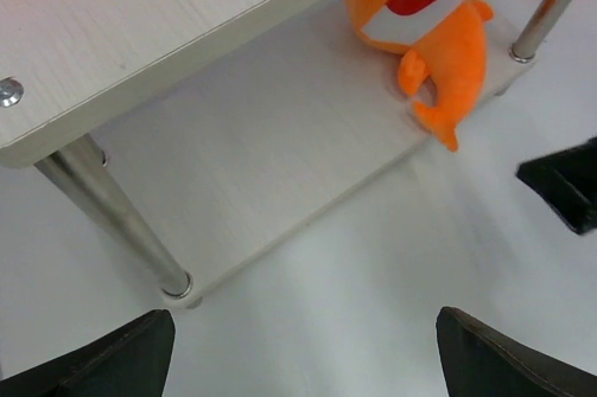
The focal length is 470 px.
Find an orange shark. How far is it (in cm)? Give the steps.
Pixel: (449, 56)
Edge pixels: (399, 70), (488, 5)
Apparent size = √((488 - 399)² + (70 - 5)²) = 110 px
True size ≈ 11.7 cm
Distance = focal length · true size / apparent size = 470 · 11.7 / 110 = 50.0 cm
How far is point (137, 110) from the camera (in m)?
0.483
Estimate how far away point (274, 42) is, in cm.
51.8
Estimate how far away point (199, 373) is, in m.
0.473
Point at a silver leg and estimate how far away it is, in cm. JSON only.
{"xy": [74, 168], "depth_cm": 19.9}
